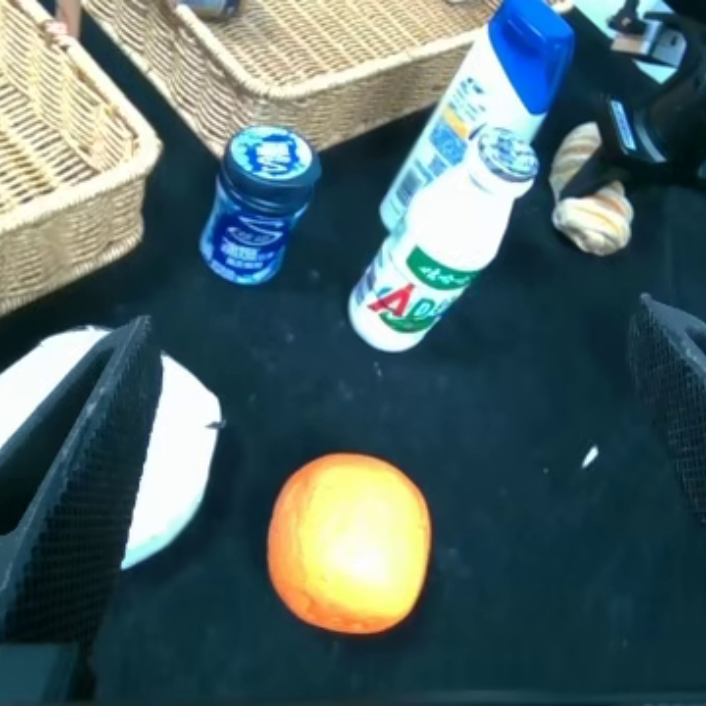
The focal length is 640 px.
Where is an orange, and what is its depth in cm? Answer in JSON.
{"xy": [348, 530], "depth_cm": 25.2}
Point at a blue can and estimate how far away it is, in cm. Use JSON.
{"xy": [269, 165], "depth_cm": 31.7}
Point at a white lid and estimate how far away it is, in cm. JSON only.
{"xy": [501, 159], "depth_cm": 28.0}
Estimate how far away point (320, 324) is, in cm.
38.1
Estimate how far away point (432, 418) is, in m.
0.37
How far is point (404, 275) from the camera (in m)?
0.33
